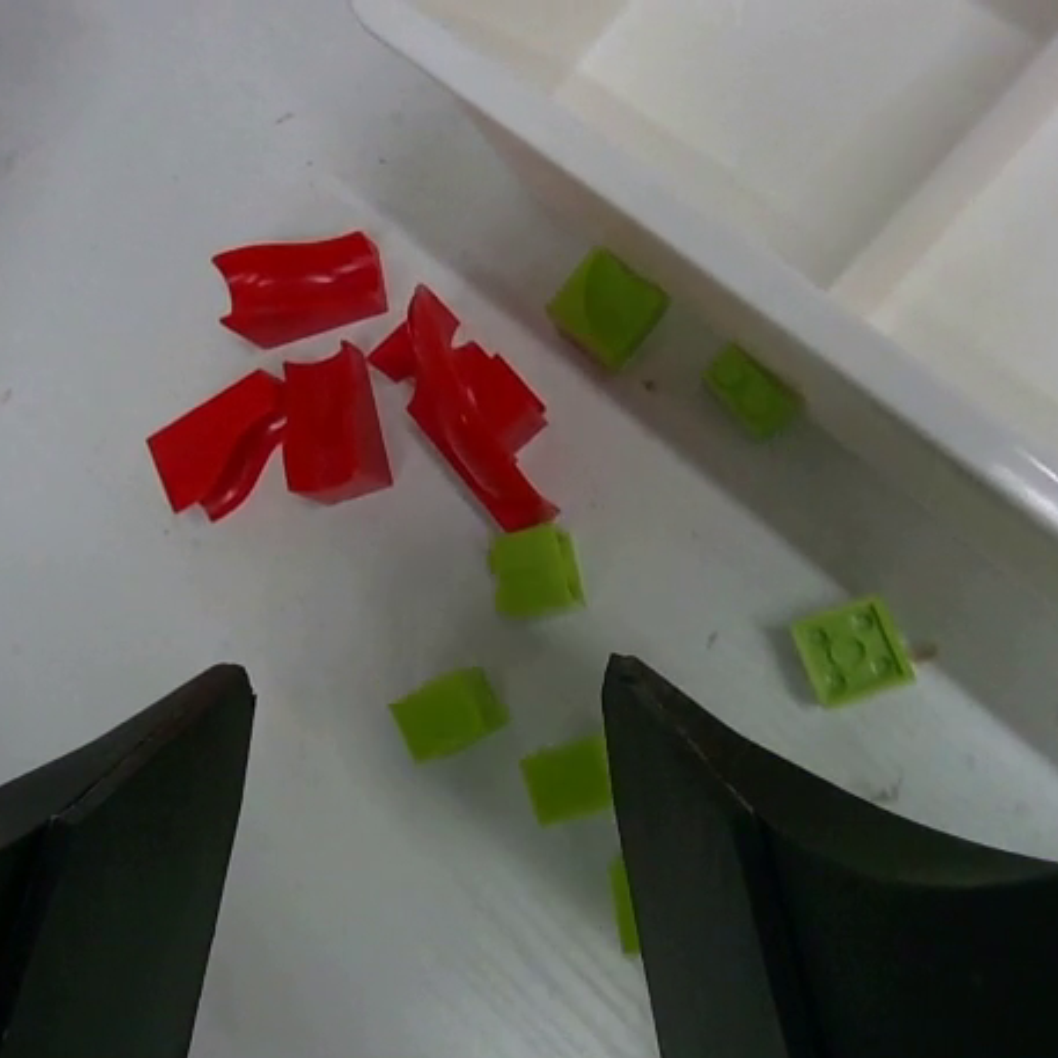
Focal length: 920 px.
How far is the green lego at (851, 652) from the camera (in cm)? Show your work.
True size: about 1.6 cm
Opposite edges: (806, 668), (898, 636)
Size in pixels = sqrt((898 - 806)^2 + (668 - 636)^2) = 97 px
Depth = focal length * true size / size in pixels = 920 * 1.6 / 97 = 15.2 cm
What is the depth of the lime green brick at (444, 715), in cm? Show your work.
True size: about 2.0 cm
Opposite edges: (402, 737), (493, 691)
Size in pixels = sqrt((493 - 402)^2 + (737 - 691)^2) = 102 px
Depth = focal length * true size / size in pixels = 920 * 2.0 / 102 = 18.0 cm
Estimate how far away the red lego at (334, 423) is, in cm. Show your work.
True size: about 1.9 cm
Opposite edges: (286, 435), (376, 414)
Size in pixels = sqrt((376 - 286)^2 + (435 - 414)^2) = 92 px
Depth = focal length * true size / size in pixels = 920 * 1.9 / 92 = 19.0 cm
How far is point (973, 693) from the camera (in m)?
0.16
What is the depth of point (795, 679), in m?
0.17
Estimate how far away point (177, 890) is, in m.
0.11
